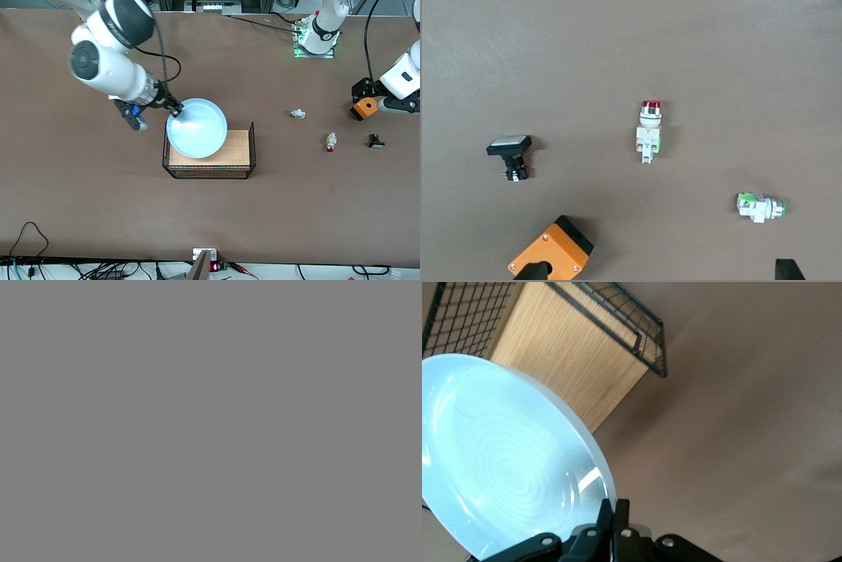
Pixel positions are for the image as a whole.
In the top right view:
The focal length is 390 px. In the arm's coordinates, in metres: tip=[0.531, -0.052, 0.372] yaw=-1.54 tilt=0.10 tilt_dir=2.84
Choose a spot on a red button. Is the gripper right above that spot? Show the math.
Red button: pixel (648, 131)
Spot straight below the gripper: (689, 119)
Offset right in the picture: about -0.053 m
Offset up in the picture: about -0.009 m
Picture right, in the arm's axes = (cos(yaw), sin(yaw)) = (cos(-1.54), sin(-1.54)) = (0.031, -1.000)
Picture up, in the arm's axes = (-sin(yaw), cos(yaw)) = (1.000, 0.031)
Move = offset right * picture right + offset up * picture up = -0.053 * (0.031, -1.000) + (-0.009) * (1.000, 0.031) = (-0.011, 0.053) m
New position = tip + move = (0.531, -0.052) + (-0.011, 0.053) = (0.520, 0.001) m
Distance to move = sqrt((-0.011)^2 + 0.053^2) = 0.054 m
Lined up (within 0.02 m)? 0.054 >= 0.02, so no
